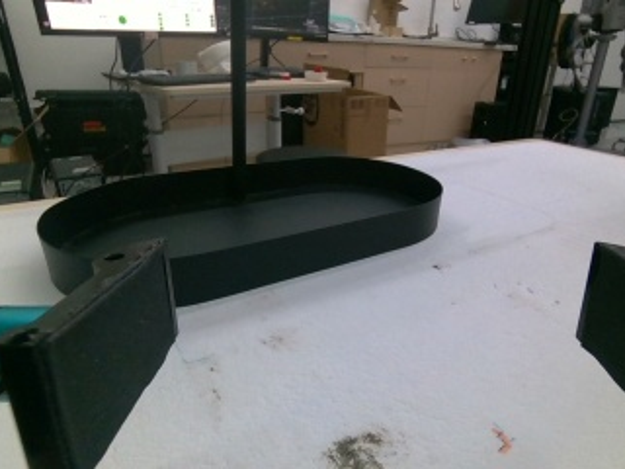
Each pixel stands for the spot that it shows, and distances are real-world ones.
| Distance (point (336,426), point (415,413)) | 33 millimeters |
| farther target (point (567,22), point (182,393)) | point (567,22) |
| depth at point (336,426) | 163 millimeters |
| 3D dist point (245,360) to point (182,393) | 31 millimeters |
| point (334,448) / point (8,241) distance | 286 millimeters |
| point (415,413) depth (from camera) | 169 millimeters |
